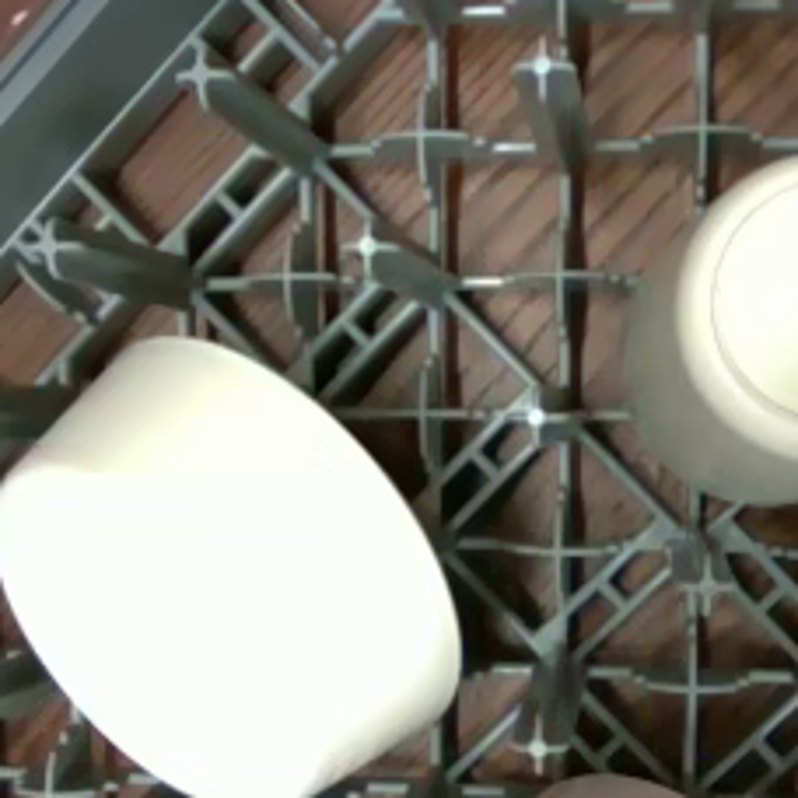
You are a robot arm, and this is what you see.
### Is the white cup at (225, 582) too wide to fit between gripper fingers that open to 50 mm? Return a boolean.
true

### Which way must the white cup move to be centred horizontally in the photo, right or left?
right

